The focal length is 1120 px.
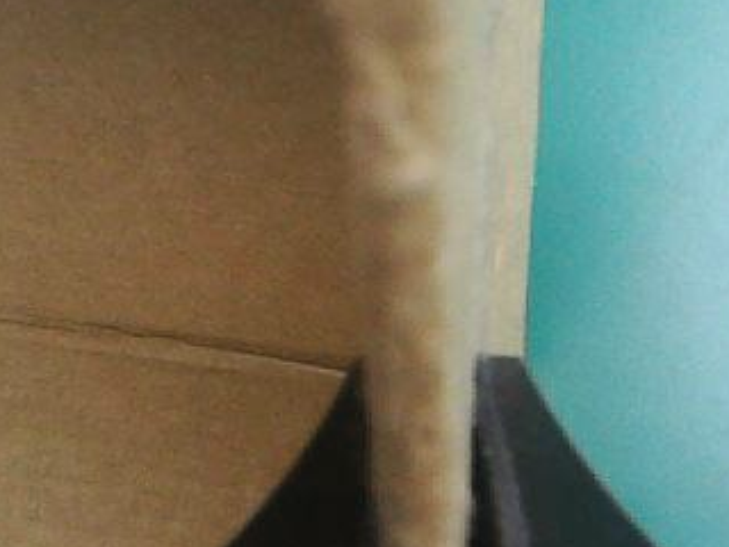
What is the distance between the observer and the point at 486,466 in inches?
3.82

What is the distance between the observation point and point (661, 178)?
0.23 m

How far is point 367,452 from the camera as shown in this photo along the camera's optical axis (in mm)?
98

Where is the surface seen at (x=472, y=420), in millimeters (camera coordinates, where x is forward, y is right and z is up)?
(104, 10, -13)

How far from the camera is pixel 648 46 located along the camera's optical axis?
237mm

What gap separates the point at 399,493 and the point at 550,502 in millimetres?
12

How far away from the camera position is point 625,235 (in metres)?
0.23

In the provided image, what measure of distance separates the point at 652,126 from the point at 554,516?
160 millimetres

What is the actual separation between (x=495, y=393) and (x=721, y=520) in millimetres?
128

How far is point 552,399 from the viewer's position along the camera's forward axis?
0.758ft

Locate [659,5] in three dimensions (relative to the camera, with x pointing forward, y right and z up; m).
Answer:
(0.238, 0.064, 0.058)

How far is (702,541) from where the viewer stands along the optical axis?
0.22m

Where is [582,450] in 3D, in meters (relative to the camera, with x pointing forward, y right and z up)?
(0.228, 0.043, -0.035)

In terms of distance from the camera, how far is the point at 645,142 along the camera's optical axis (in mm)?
234

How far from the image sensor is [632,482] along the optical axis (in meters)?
0.23
